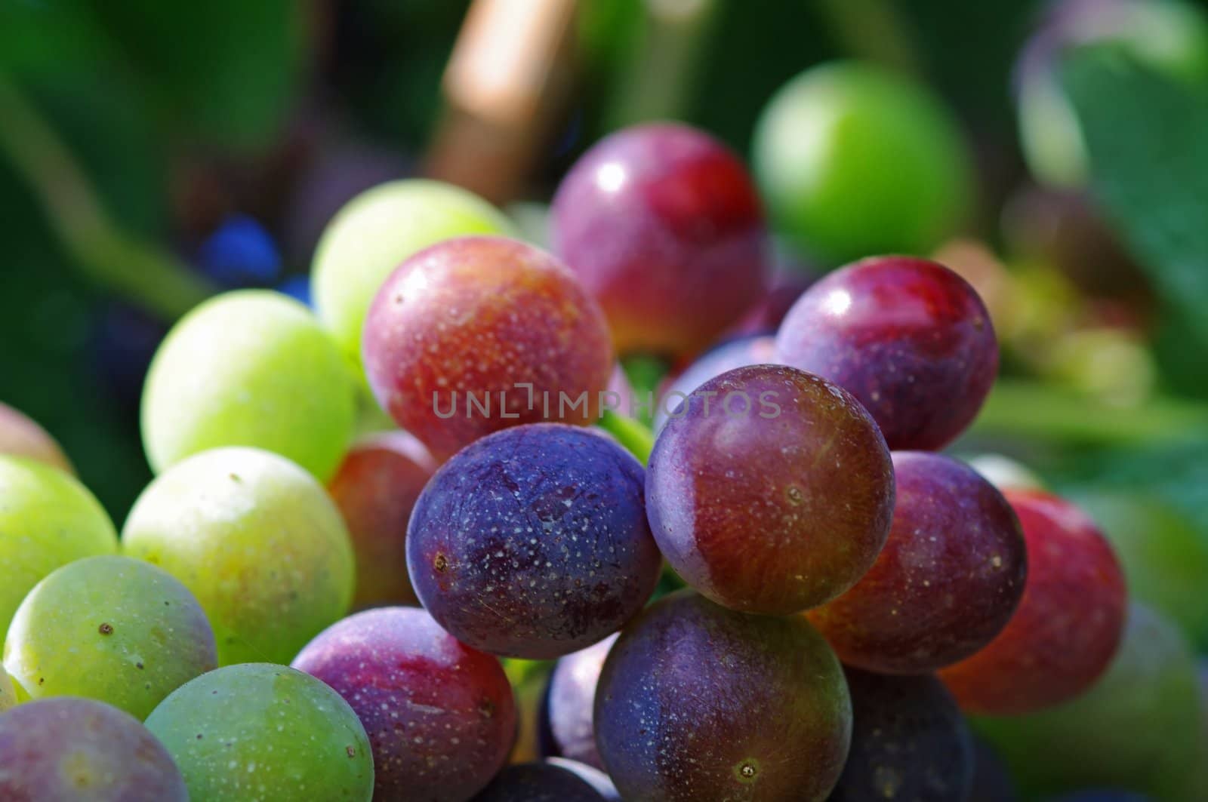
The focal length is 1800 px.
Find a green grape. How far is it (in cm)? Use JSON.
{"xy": [248, 550], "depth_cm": 12.2}
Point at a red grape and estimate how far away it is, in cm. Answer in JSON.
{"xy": [533, 542], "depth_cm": 11.0}
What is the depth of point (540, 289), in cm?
12.6
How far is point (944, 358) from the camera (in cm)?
12.5
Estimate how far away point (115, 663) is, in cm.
11.1
